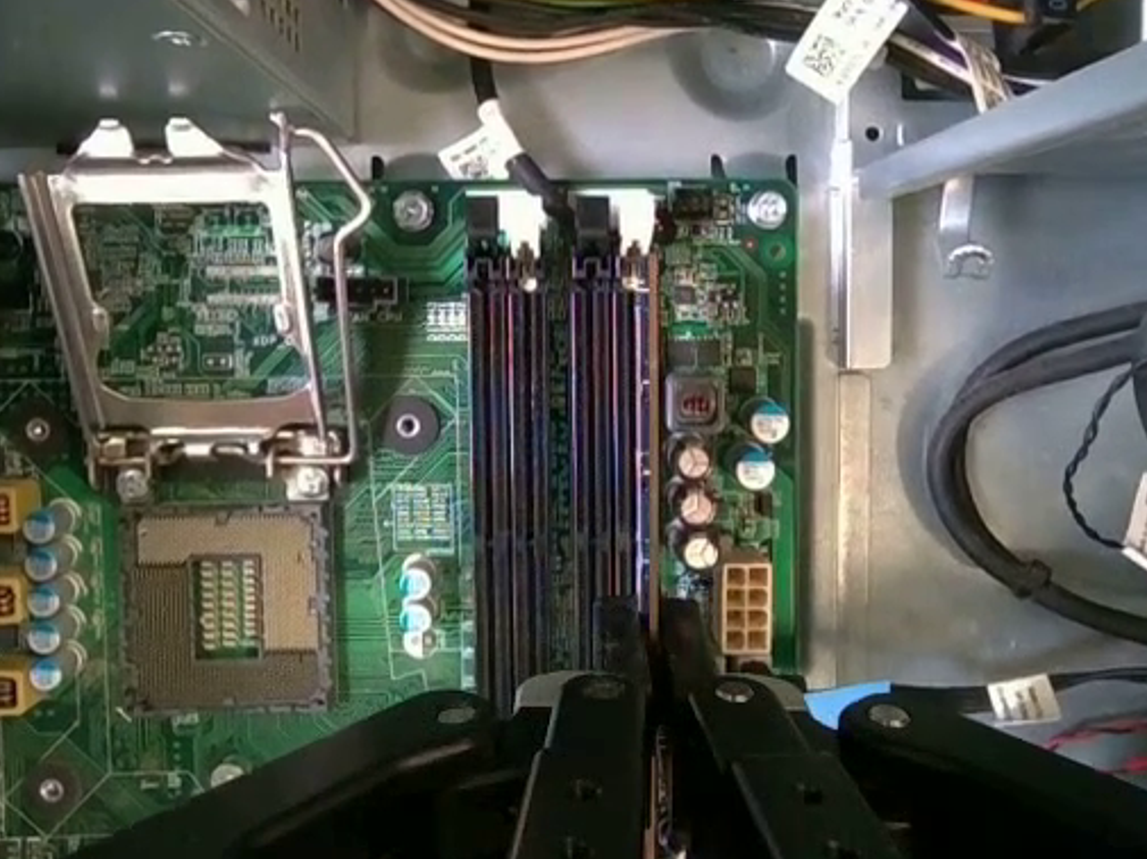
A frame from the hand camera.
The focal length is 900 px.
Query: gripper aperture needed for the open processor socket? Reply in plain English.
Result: My estimate is 1.6 inches.
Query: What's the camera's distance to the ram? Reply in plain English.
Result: Looks like 7.0 inches.
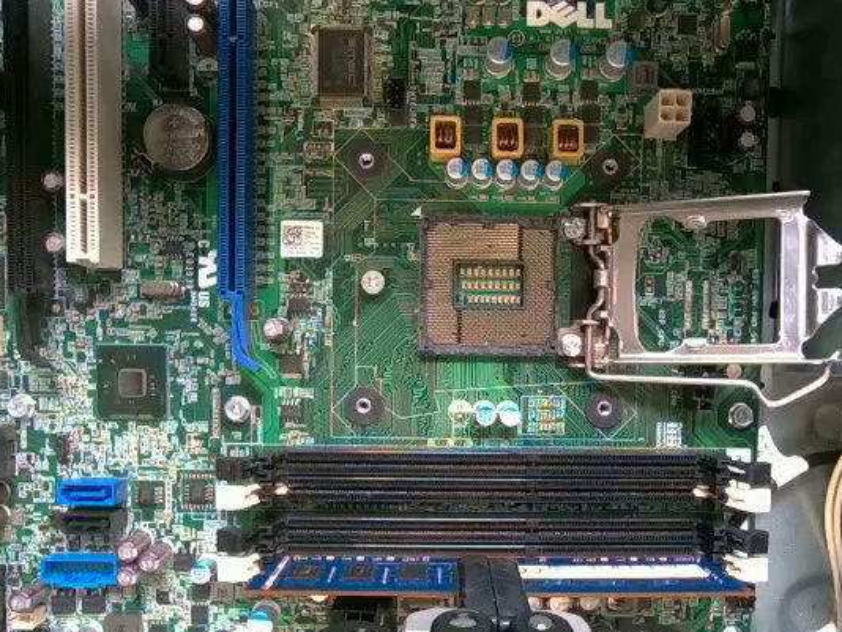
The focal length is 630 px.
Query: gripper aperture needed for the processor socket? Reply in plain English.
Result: My estimate is 1.6 inches.
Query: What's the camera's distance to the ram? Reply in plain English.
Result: Looks like 7.0 inches.
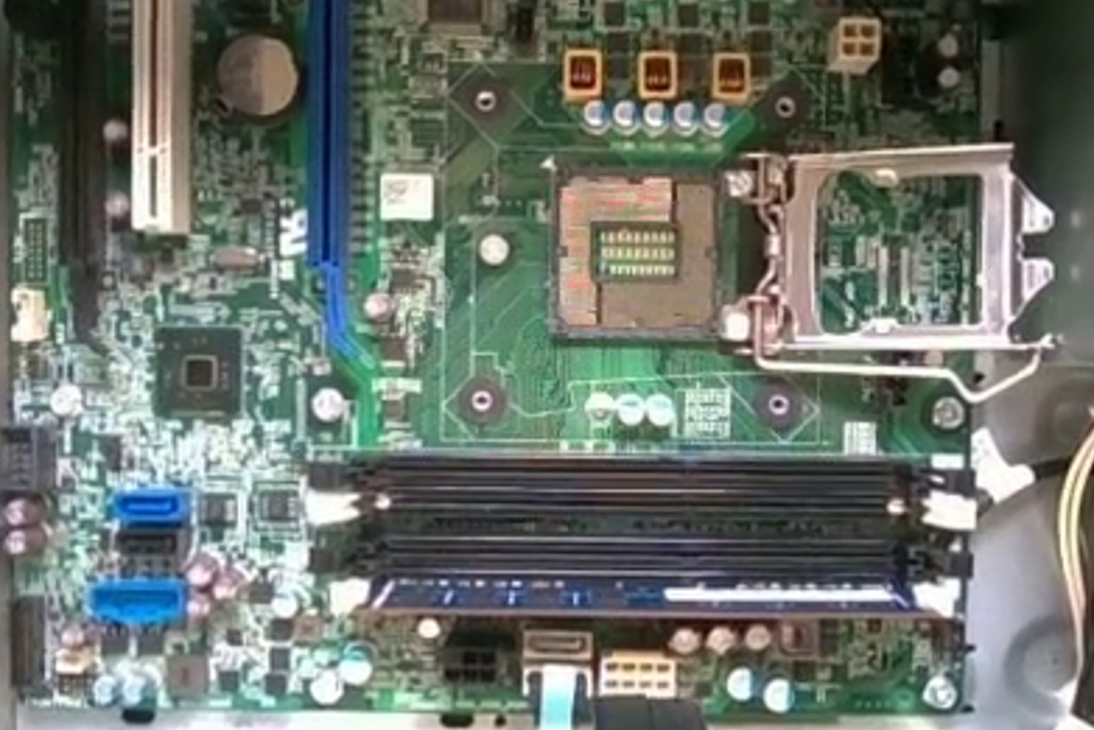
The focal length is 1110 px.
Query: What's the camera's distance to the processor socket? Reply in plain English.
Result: Looks like 11.0 inches.
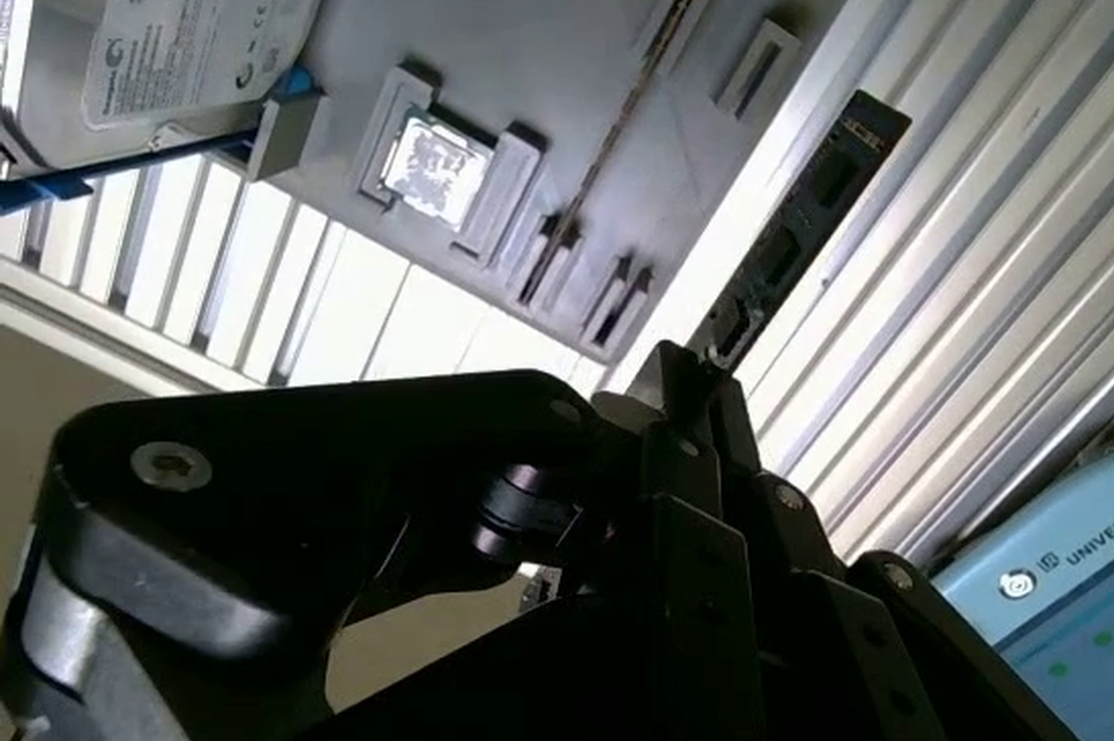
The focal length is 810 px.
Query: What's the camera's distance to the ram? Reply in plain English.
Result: Looks like 5.8 inches.
